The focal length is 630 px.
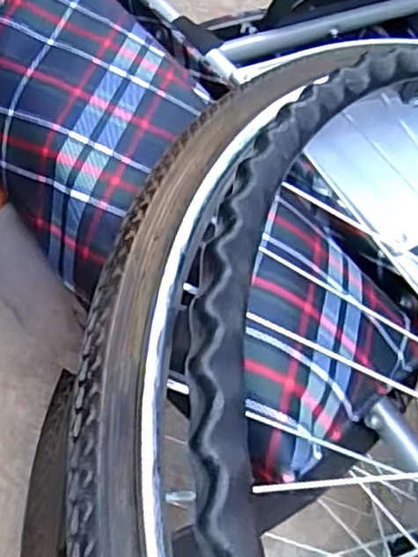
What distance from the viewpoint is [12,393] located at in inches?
20.46

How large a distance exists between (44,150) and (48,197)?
28 millimetres

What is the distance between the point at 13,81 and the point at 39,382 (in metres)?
0.268

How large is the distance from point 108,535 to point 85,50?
266 millimetres

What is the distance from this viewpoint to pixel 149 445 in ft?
0.833

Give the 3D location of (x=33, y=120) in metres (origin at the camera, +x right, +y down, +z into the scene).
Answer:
(-0.102, -0.091, 0.348)

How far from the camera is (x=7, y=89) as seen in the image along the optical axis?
354 millimetres

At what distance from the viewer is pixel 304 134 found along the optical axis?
32.3 centimetres

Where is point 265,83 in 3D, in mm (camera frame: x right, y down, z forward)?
(34, -118, 376)

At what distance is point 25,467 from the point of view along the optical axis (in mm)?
503

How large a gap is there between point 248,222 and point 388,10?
1.287 feet

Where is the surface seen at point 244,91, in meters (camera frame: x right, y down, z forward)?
(0.021, -0.111, 0.372)

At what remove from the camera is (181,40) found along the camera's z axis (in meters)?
0.442

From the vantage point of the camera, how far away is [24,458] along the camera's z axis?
0.505 metres

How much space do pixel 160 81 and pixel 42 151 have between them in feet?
0.303

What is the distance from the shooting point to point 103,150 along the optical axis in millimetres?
351

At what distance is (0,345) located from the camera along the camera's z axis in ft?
1.741
